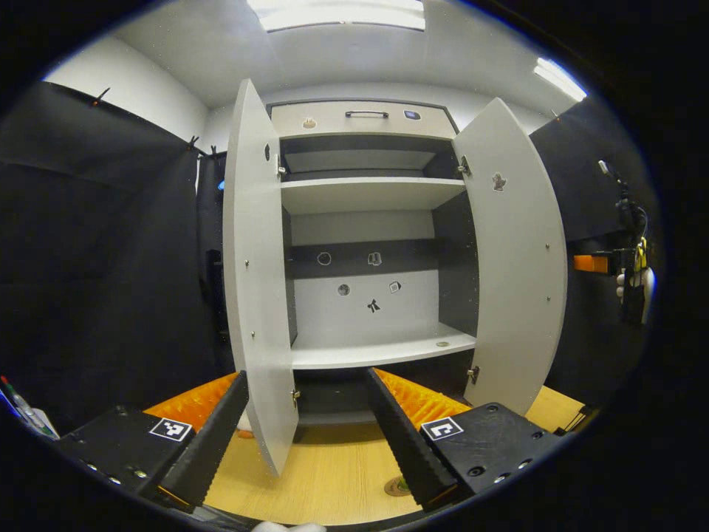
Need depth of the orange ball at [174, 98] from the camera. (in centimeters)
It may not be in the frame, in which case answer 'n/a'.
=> n/a
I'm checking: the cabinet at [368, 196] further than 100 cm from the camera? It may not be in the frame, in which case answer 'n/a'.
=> nope
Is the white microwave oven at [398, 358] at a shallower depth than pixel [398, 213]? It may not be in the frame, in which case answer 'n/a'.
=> n/a
